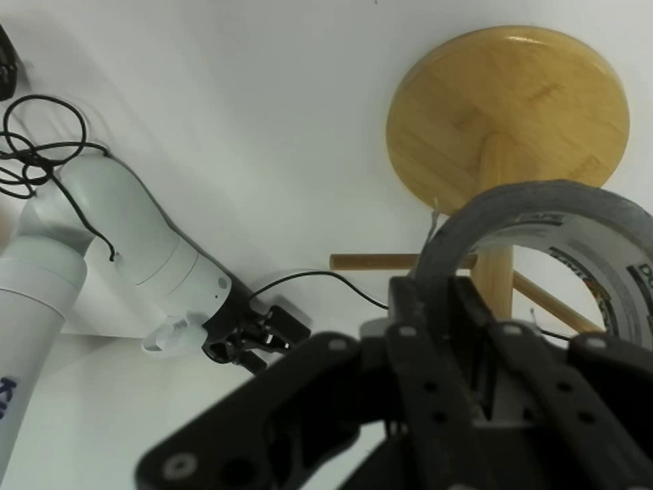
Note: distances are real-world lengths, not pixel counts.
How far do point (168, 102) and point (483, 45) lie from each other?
0.258 meters

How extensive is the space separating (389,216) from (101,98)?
27.3cm

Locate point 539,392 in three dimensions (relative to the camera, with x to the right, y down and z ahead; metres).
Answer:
(0.041, 0.028, 0.095)

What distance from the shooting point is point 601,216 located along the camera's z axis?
0.534ft

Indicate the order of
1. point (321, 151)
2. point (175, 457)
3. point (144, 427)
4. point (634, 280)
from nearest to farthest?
point (175, 457), point (634, 280), point (321, 151), point (144, 427)

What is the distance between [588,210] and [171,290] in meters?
0.443

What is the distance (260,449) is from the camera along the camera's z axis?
3.51 inches

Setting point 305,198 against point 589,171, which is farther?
point 305,198

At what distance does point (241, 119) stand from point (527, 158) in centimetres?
22.5

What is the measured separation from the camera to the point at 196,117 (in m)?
0.425

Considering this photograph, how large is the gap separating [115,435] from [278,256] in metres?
0.420

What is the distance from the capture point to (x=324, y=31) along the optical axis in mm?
338

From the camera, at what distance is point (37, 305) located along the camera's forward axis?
0.419m

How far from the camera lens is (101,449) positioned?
0.726 m

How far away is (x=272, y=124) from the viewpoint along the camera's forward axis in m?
0.409

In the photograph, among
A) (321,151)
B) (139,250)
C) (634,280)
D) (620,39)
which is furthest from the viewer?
(139,250)

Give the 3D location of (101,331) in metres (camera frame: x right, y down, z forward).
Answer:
(-0.367, 0.142, 0.822)

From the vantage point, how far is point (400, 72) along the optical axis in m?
0.345

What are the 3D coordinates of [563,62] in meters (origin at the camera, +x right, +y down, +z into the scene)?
(0.140, -0.108, 0.293)

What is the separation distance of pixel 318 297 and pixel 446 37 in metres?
0.332

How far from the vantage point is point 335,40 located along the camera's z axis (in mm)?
341

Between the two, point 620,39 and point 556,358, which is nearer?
point 556,358
